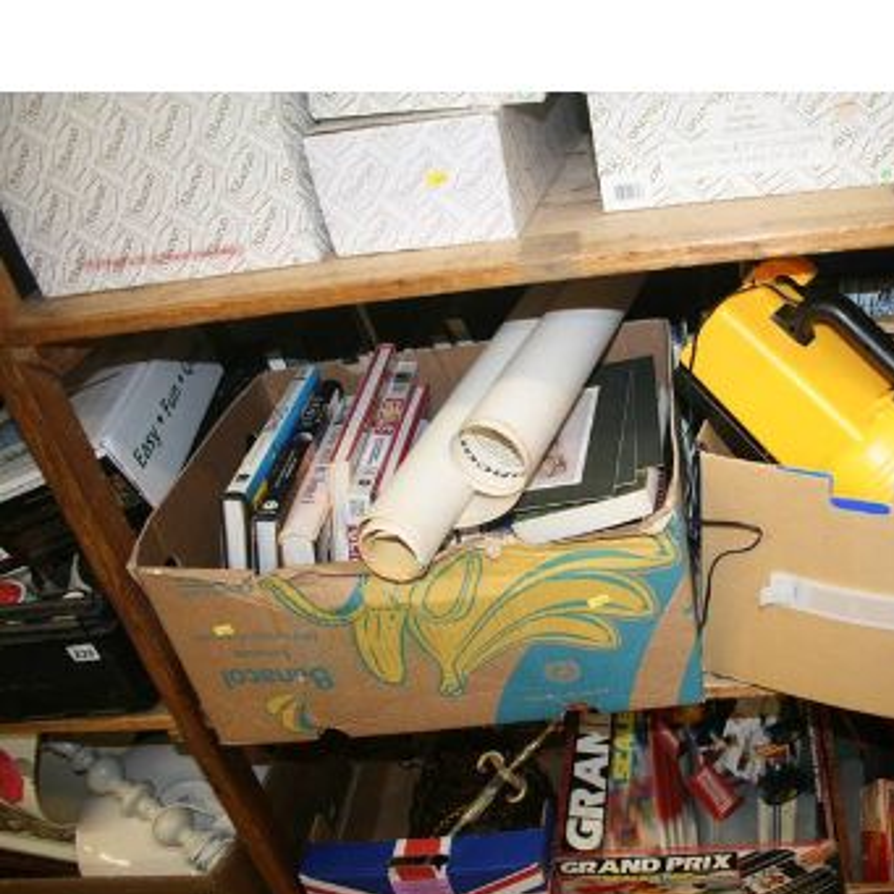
**Question:** Say the depth of the board game box at (696,808). (Unit: cm) Tell me briefly.
**Answer:** About 144.9 cm.

